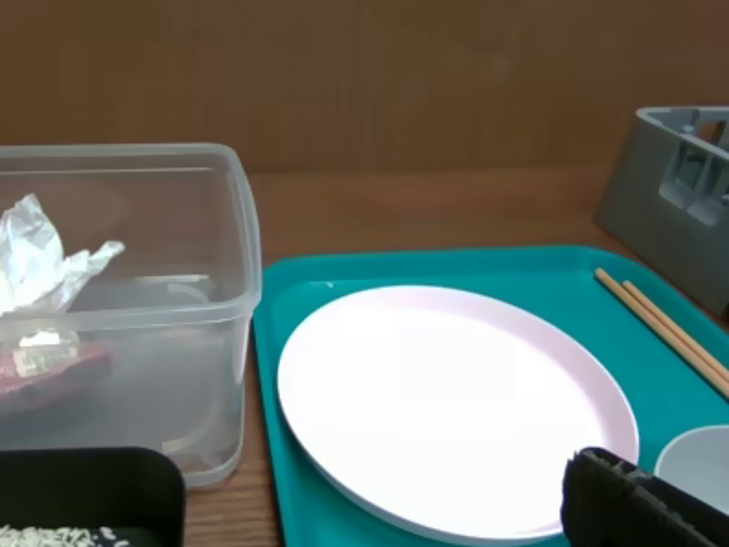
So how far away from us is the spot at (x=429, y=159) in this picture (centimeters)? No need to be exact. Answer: 65
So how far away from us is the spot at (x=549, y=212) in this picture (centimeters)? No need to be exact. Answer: 60
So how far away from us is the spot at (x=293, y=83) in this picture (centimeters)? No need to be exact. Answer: 58
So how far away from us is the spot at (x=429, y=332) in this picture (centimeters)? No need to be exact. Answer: 40
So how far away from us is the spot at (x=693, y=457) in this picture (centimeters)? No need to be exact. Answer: 29
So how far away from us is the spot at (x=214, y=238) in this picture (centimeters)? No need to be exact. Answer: 40
